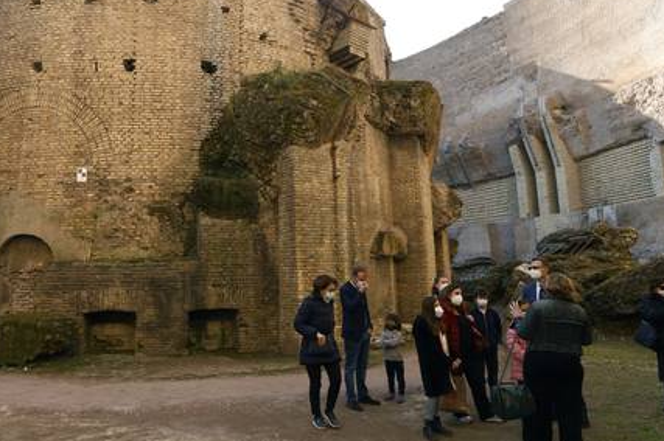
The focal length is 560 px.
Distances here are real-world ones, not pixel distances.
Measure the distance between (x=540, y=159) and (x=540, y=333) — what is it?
23908mm

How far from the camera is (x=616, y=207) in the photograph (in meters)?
23.0

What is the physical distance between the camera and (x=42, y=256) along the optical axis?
41.8 ft

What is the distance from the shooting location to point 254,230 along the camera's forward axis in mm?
11849

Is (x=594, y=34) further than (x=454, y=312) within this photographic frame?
Yes

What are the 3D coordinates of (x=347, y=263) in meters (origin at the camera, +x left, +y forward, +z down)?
(-0.31, 11.80, 0.90)

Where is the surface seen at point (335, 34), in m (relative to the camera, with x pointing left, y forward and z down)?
(-0.07, 16.28, -5.37)

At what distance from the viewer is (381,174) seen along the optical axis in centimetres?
1431

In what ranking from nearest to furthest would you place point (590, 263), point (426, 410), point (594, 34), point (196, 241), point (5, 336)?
point (426, 410)
point (5, 336)
point (196, 241)
point (590, 263)
point (594, 34)

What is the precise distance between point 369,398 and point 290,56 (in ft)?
35.4

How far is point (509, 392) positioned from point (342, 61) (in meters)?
13.4

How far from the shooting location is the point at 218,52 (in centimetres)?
1423

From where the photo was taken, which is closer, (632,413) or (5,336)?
(632,413)

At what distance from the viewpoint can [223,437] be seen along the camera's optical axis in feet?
17.8

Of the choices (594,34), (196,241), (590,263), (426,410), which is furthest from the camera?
(594,34)

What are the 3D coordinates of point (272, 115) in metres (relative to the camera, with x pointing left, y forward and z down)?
(1.30, 12.15, -2.28)

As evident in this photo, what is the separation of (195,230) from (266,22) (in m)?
6.15

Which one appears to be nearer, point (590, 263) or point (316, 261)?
point (316, 261)

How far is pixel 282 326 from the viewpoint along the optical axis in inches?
445

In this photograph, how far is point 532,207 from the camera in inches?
1083

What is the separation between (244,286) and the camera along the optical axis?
11667mm

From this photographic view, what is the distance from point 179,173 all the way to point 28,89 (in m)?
4.30

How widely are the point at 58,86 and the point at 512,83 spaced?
21593 millimetres
